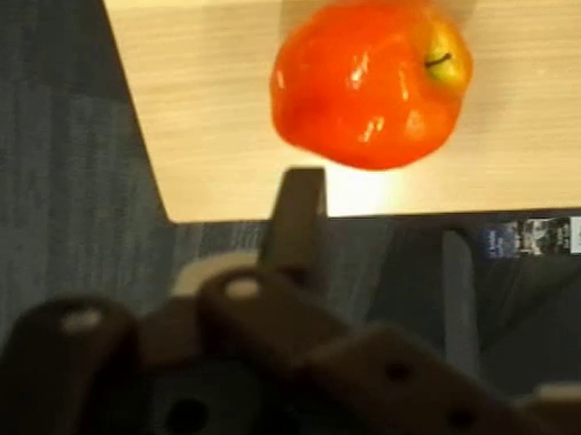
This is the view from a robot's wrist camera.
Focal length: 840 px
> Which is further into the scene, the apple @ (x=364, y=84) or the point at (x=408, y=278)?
The point at (x=408, y=278).
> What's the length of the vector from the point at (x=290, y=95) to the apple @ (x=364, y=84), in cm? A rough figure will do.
About 3 centimeters.
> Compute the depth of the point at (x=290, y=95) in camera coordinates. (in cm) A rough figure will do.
About 34 centimeters.
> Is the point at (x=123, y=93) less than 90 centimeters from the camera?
Nope.
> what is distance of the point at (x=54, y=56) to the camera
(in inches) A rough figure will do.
About 55 inches.
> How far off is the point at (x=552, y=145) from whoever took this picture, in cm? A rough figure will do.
About 40 centimeters.
